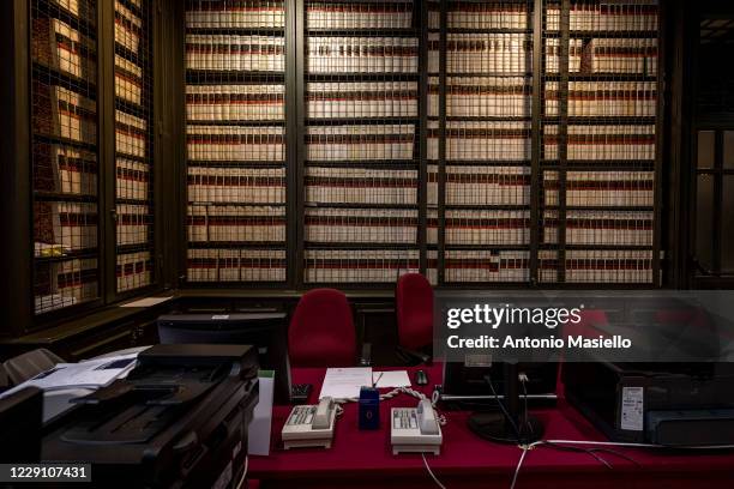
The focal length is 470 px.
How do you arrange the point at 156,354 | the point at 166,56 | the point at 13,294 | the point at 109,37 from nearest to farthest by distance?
the point at 156,354
the point at 13,294
the point at 109,37
the point at 166,56

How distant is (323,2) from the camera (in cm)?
359

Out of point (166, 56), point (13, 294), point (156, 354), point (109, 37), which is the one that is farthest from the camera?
point (166, 56)

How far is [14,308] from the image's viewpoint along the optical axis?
2.06m

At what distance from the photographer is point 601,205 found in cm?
370

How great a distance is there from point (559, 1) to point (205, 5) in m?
2.70

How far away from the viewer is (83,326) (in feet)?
7.75

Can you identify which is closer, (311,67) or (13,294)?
(13,294)

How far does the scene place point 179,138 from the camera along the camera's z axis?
12.0ft

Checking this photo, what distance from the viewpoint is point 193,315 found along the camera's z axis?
5.74ft

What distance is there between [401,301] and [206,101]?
2.16 m

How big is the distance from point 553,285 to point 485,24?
209 centimetres

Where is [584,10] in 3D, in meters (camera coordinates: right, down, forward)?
(1.66, -1.79, 3.62)

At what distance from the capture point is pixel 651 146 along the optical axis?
367 centimetres

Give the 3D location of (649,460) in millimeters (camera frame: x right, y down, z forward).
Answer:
(828, 635, 1387)

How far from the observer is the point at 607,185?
3691 mm

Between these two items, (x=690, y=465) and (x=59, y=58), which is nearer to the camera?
(x=690, y=465)

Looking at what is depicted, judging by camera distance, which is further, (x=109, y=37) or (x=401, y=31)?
(x=401, y=31)

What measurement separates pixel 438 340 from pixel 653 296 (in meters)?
1.78

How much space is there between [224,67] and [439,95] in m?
1.66

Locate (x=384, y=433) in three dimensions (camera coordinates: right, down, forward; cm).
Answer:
(6, 63, 157)

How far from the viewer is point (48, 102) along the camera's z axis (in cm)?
232

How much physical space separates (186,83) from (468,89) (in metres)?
2.18
